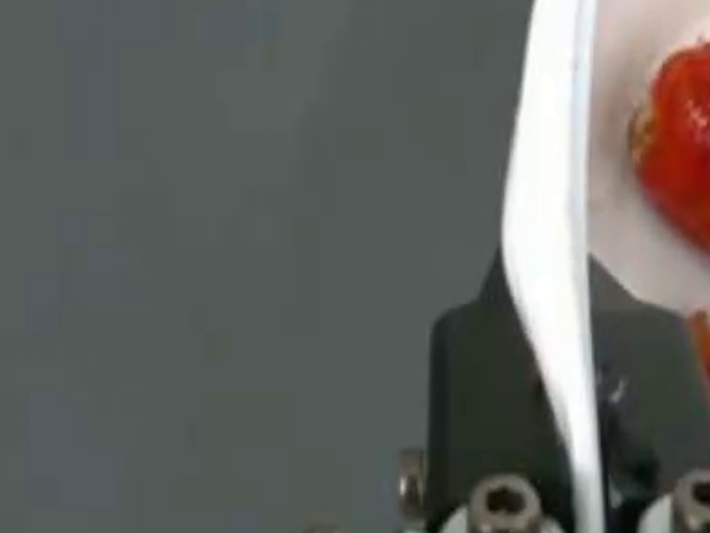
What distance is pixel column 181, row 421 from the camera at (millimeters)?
178 mm

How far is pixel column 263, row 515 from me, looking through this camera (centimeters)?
17.3 cm

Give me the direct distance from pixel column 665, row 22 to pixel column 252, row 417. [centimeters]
10.9 cm

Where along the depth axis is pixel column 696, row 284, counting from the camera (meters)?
0.186 m

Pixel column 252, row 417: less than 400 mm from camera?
yes

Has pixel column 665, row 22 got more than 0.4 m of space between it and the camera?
no

